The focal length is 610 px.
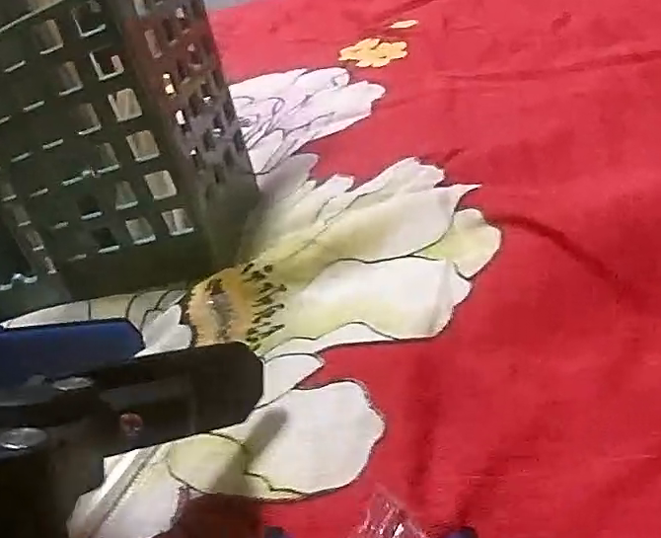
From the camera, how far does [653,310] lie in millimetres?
135

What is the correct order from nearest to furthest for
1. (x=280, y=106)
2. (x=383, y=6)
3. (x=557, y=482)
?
(x=557, y=482)
(x=280, y=106)
(x=383, y=6)

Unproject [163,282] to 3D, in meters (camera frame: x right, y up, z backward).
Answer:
(-0.056, -0.003, -0.198)

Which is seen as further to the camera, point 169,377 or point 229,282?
point 229,282

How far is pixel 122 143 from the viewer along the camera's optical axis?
0.172 m

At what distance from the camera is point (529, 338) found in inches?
5.45

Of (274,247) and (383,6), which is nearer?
(274,247)

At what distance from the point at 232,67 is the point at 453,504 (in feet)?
1.070

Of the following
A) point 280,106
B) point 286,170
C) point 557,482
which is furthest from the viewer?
point 280,106

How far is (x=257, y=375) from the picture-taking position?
0.440 feet

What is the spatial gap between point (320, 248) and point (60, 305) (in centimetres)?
9.8

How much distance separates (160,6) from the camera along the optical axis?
0.559ft

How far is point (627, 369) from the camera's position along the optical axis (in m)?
0.125

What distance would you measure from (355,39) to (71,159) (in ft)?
0.713

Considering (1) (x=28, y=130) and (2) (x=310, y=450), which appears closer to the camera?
(2) (x=310, y=450)

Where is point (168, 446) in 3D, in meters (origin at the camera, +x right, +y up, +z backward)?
(-0.042, -0.044, -0.145)

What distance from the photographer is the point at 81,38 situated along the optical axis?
0.494ft

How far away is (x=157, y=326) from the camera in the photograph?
0.580 ft

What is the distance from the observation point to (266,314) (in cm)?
17.3

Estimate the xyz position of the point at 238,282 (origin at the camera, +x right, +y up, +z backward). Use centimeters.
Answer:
(-2.7, -0.4, -18.0)

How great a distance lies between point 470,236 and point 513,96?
0.326 feet

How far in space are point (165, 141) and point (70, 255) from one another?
0.195 feet

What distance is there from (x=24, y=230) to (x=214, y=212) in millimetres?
69
